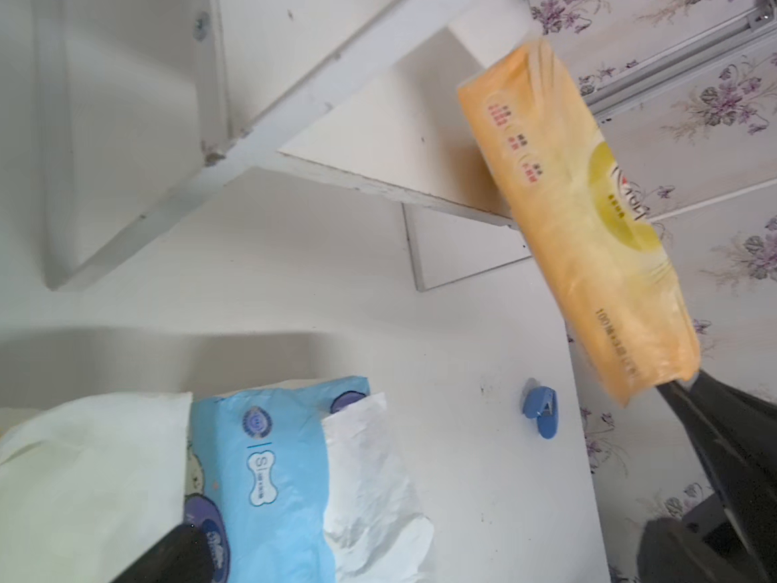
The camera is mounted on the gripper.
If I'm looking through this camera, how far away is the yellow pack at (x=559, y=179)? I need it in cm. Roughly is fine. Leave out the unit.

16

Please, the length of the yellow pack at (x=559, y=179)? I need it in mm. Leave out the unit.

121

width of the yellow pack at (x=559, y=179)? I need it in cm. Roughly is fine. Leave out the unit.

4

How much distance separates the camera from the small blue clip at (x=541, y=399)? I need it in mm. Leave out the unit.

557

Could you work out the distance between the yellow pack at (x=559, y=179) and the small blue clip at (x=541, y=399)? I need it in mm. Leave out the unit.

444

